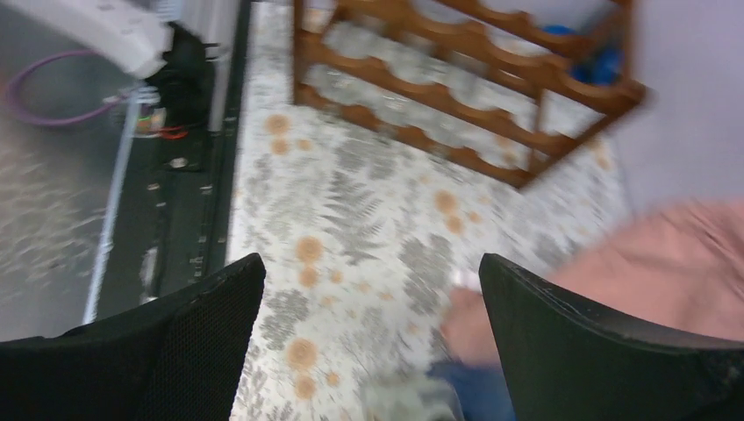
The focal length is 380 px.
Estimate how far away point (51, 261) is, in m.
0.490
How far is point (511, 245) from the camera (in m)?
0.636
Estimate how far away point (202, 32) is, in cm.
65.1
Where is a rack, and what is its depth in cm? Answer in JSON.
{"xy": [533, 74], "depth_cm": 44.6}
